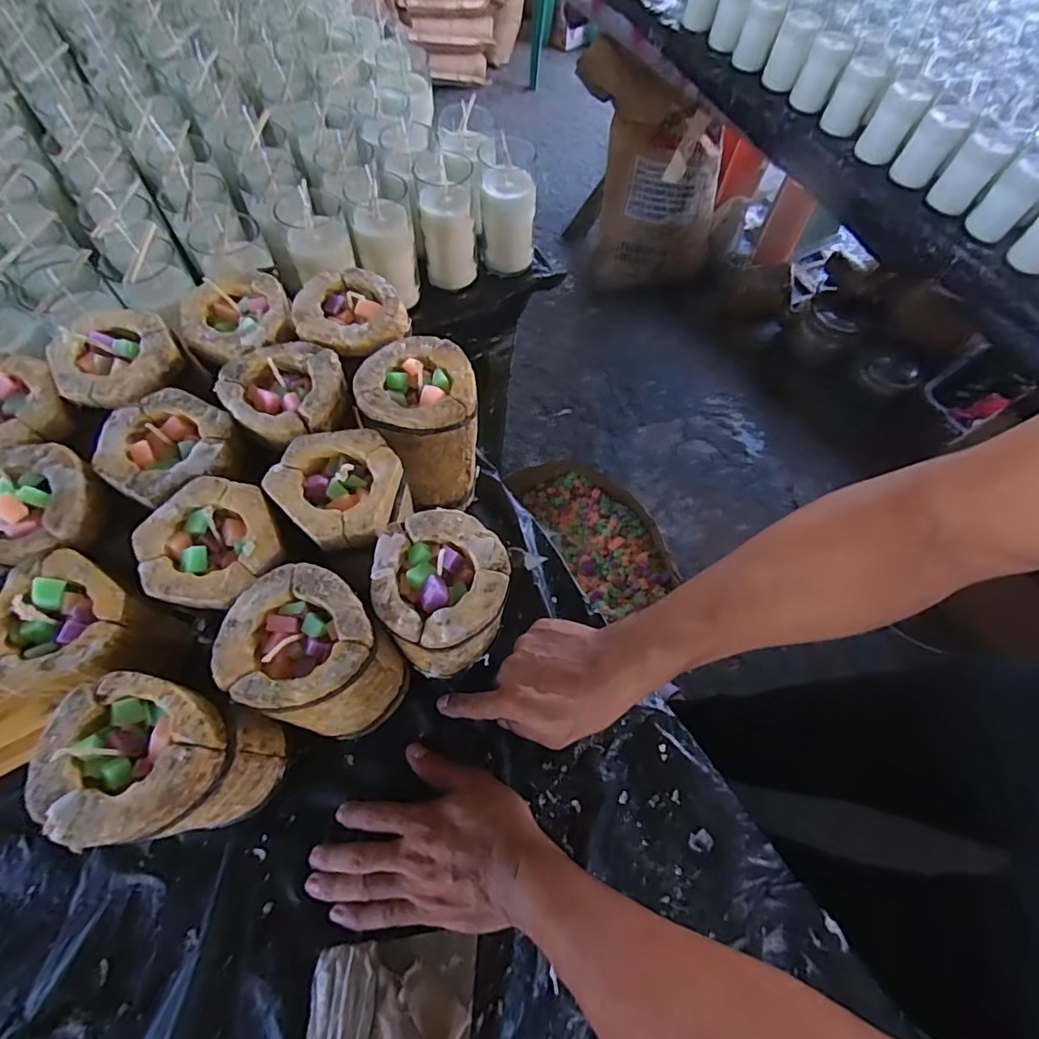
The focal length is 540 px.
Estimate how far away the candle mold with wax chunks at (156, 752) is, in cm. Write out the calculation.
Edges: (23, 789), (287, 745)
True size ≈ 17.8 cm
Size in the image = √((287 − 23)² + (789 − 745)²) = 268 px
Distance = focal length × true size / size in the image = 540 × 17.8 / 268 = 35.9 cm
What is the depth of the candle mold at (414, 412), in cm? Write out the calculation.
Edges: (418, 336), (418, 508)
True size ≈ 15.3 cm
Size in the image = 508 − 336 = 172 px
Distance = focal length × true size / size in the image = 540 × 15.3 / 172 = 48.0 cm
